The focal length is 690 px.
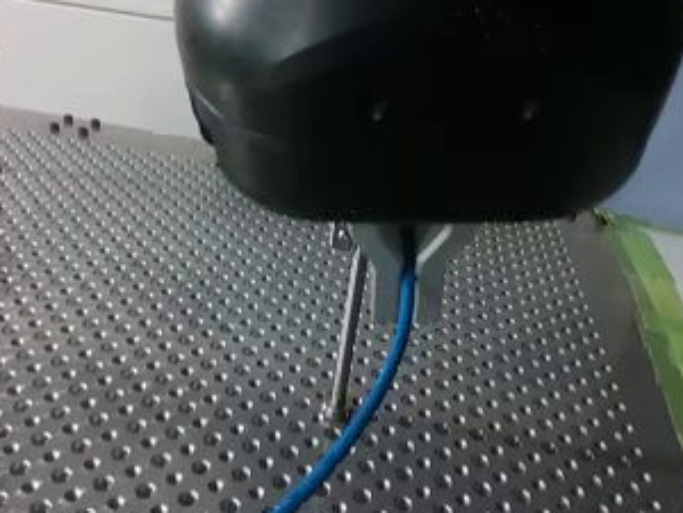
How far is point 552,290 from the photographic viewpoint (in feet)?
1.80

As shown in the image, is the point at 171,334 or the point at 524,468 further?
the point at 171,334

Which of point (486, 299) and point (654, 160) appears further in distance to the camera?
point (654, 160)

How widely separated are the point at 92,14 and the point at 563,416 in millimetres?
1039

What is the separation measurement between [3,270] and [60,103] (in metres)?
0.84

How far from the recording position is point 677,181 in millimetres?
880

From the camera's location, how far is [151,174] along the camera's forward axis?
647mm

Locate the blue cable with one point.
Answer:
(374, 388)

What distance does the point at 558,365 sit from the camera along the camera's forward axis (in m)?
0.45

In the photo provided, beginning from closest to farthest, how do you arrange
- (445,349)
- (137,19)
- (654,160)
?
(445,349)
(654,160)
(137,19)

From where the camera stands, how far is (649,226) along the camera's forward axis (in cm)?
70.7

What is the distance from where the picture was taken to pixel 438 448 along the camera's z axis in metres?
0.37

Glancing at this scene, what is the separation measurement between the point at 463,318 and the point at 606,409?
11.6 cm

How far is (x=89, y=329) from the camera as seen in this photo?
0.42 meters

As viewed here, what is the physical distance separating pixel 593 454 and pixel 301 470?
164mm

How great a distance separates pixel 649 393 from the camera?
0.44 meters

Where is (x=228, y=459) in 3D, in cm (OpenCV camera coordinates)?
(-5.7, 10.3, 34.7)

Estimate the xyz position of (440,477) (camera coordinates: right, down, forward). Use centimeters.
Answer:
(5.1, 11.4, 35.1)
